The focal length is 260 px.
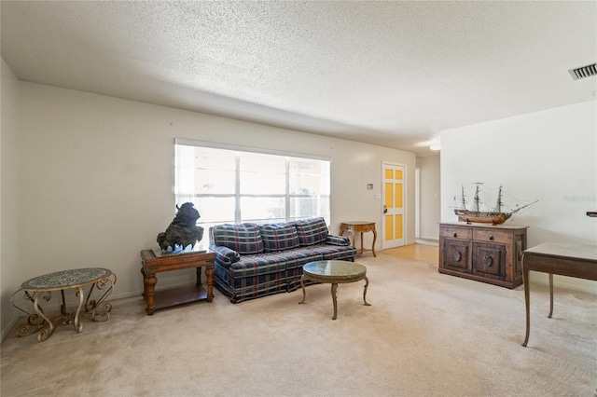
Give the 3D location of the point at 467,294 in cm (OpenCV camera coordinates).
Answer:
(218, 123, 337)

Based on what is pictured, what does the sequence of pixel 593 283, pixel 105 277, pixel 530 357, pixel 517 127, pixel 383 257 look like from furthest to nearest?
pixel 383 257
pixel 517 127
pixel 593 283
pixel 105 277
pixel 530 357

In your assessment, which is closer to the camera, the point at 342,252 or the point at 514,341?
the point at 514,341

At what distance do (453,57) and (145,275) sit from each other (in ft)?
12.4

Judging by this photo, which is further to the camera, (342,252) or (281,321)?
(342,252)

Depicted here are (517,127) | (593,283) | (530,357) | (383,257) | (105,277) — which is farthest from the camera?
(383,257)

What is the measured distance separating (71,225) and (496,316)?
4.77 m

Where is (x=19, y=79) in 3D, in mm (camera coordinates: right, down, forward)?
(-2942, -1252, 2750)

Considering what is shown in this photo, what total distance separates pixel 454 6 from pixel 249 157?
3.23 meters

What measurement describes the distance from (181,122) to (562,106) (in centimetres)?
540

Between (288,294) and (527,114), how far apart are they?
447cm

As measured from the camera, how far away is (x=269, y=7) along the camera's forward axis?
173 centimetres

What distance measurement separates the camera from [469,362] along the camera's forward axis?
1945 mm

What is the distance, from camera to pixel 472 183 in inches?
182

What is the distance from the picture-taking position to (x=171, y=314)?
280cm

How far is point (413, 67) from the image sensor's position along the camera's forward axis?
2527mm

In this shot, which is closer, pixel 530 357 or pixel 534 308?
pixel 530 357

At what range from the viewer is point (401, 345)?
2.17 metres

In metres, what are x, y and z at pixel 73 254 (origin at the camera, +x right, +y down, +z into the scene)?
(-2.60, 0.65, 3.01)

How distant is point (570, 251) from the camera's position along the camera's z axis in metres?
2.08

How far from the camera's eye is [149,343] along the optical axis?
88.0 inches

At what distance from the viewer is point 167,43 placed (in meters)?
2.11

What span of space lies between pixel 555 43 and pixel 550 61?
1.28ft
